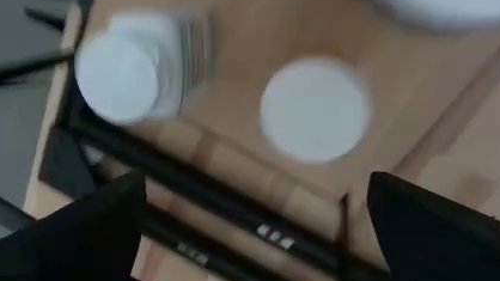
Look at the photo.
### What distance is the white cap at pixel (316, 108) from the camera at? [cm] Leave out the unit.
16

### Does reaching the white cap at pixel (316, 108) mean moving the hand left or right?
right

